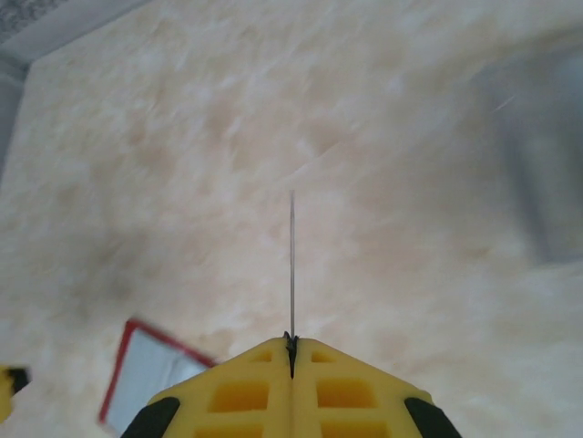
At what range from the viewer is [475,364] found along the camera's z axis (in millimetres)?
210

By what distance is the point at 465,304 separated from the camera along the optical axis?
0.220 meters

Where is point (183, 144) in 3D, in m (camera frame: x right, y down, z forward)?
(-0.116, -0.084, 0.385)

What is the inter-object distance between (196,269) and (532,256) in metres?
0.266

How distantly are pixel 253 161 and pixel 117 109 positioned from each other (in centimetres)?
25.8

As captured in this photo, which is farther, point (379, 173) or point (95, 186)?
point (95, 186)

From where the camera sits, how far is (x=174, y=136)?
1.301 ft

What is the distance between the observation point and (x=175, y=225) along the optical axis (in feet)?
1.197

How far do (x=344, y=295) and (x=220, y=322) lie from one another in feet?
0.383

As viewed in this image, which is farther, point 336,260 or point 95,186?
point 95,186

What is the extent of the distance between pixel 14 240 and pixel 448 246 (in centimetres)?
60.5

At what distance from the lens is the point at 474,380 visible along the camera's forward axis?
0.686ft

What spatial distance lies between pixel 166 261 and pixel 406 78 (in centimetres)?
27.5

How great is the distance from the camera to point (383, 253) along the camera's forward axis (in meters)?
0.252

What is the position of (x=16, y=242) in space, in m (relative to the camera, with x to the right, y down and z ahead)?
(-0.413, 0.029, 0.532)

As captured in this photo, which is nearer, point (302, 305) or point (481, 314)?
point (481, 314)

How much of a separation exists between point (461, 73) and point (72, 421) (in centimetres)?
49.4

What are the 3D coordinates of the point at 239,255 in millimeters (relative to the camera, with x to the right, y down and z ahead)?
(-46, 29, 316)

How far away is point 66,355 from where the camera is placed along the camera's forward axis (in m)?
0.411

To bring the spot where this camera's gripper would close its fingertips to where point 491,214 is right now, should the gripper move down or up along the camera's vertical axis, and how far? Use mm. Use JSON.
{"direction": "up", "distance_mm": 40}

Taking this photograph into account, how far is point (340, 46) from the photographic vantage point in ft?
1.015

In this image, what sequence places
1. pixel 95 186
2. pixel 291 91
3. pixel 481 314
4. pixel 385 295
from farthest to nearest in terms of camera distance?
pixel 95 186 > pixel 291 91 > pixel 385 295 > pixel 481 314

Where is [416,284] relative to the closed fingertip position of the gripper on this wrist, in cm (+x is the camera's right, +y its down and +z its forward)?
(8.2, 0.5, 14.3)

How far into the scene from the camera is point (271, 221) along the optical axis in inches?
12.05

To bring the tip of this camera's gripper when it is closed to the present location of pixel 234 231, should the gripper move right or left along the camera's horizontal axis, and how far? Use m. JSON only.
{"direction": "left", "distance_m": 0.052}

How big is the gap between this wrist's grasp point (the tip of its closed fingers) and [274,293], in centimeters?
19.8

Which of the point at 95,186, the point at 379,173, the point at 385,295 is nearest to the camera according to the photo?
the point at 385,295
